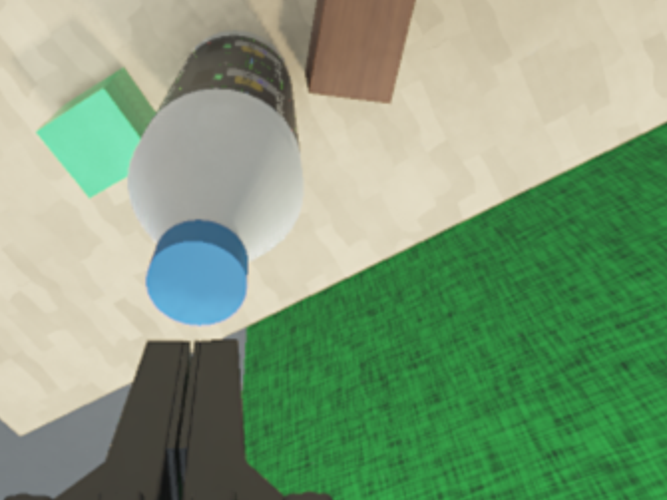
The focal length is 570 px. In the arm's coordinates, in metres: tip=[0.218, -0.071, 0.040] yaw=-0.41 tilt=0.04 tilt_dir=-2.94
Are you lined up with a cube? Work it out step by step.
Cube: pixel (98, 132)
Going straight down, the gripper lands at: (211, 278)
Gap right in the image ≈ -0.080 m
Gap up in the image ≈ -0.015 m (as if seen from straight overhead; perspective puts the point's pixel above the landing spot)
Image right, in the arm's axes = (cos(yaw), sin(yaw)) = (cos(-0.41), sin(-0.41)) = (0.917, -0.399)
Image up, in the arm's axes = (-sin(yaw), cos(yaw)) = (0.399, 0.917)
Move = gap right × image right + gap up × image up = -0.080 × (0.917, -0.399) + (-0.015) × (0.399, 0.917) = (-0.079, 0.018) m
New position = tip + move = (0.218, -0.071) + (-0.079, 0.018) = (0.139, -0.053) m
Length of the move = √((-0.079)² + 0.018²) = 0.081 m
Lined up (within 0.02 m)? 0.081 ≥ 0.02, so no
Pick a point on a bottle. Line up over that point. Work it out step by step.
Bottle: pixel (218, 176)
Going straight down, the gripper lands at: (211, 278)
Gap right in the image ≈ 0.000 m
Gap up in the image ≈ 0.016 m
Image right, in the arm's axes = (cos(yaw), sin(yaw)) = (cos(-0.41), sin(-0.41)) = (0.917, -0.399)
Image up, in the arm's axes = (-sin(yaw), cos(yaw)) = (0.399, 0.917)
Move = gap right × image right + gap up × image up = 0.000 × (0.917, -0.399) + 0.016 × (0.399, 0.917) = (0.006, 0.015) m
New position = tip + move = (0.218, -0.071) + (0.006, 0.015) = (0.224, -0.056) m
Length of the move = √(0.006² + 0.015²) = 0.016 m
Lined up to begin with (within 0.02 m)? 0.016 < 0.02, so yes
